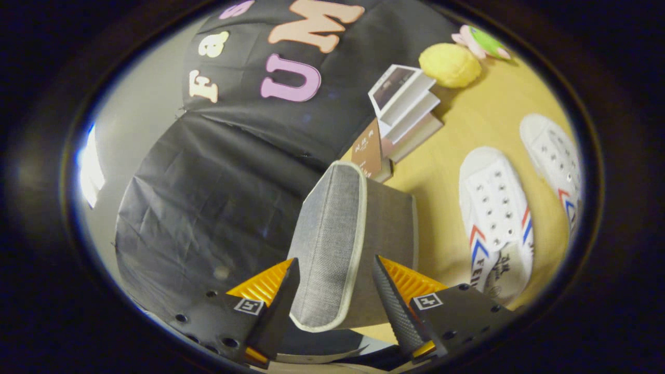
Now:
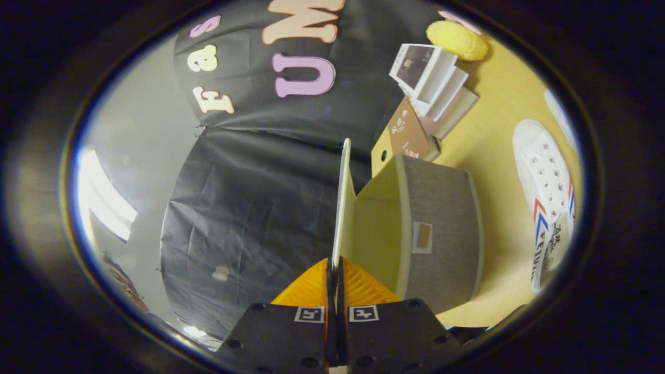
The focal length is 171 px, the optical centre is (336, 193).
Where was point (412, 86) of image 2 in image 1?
[380, 107]
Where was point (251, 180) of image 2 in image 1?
[213, 172]
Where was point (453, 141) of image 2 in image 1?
[407, 165]
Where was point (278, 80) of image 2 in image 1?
[266, 80]
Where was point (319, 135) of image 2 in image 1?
[288, 142]
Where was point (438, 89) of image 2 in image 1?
[403, 112]
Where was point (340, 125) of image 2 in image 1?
[310, 136]
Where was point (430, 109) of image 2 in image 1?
[391, 131]
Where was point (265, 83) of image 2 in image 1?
[254, 80]
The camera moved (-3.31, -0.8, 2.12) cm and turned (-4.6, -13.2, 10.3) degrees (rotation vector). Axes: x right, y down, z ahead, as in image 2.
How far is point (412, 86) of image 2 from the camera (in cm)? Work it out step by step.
In image 1: (380, 107)
Lens distortion: too large to triangulate
Estimated depth ≈ 27.0 cm
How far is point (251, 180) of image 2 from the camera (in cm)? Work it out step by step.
In image 1: (213, 172)
Lens distortion: too large to triangulate
Estimated depth ≈ 87.1 cm
